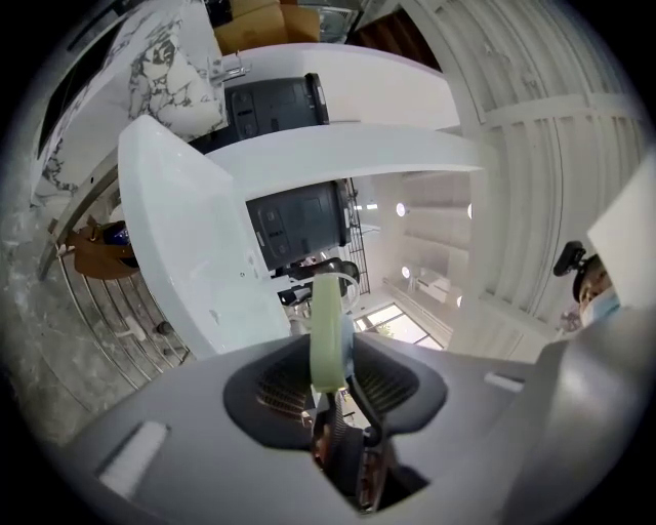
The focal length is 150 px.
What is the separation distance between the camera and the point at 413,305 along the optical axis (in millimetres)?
6238

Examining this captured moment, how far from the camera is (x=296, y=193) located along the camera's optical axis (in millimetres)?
843

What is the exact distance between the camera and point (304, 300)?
1.55 metres

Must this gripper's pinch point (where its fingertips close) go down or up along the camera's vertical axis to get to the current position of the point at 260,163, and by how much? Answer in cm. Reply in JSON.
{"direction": "up", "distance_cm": 43.5}

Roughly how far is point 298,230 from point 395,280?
7.42m

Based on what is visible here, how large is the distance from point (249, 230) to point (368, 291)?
7.38 m

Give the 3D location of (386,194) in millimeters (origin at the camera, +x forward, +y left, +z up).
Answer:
(5681, -2288, 2735)

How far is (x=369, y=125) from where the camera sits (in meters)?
0.55

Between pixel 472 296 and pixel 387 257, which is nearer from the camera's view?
pixel 472 296

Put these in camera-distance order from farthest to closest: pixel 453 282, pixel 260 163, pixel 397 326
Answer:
pixel 397 326
pixel 453 282
pixel 260 163

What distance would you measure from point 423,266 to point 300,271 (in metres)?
6.18

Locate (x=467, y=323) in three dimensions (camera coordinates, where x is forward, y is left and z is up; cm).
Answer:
(163.7, -192.5, -85.7)

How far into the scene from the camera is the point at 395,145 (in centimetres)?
60.5

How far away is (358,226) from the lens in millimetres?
6177

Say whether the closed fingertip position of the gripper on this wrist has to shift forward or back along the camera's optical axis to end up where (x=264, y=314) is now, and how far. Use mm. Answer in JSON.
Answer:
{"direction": "forward", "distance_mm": 443}

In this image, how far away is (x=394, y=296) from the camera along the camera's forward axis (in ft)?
24.02

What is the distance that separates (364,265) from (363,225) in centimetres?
177.1

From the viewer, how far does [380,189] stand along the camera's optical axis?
5592mm

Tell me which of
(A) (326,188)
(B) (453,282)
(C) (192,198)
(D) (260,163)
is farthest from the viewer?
(B) (453,282)

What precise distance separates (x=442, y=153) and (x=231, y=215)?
1.13m

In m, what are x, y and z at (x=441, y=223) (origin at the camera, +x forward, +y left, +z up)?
(4.689, -3.952, 1.398)

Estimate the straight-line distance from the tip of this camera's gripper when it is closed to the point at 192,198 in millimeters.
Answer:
382

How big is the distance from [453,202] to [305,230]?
5.38 meters

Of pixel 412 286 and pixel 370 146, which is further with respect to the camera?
pixel 412 286

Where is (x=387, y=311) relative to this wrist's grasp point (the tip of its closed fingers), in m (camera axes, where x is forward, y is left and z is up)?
(6.721, -2.730, -2.261)

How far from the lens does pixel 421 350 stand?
0.07 m
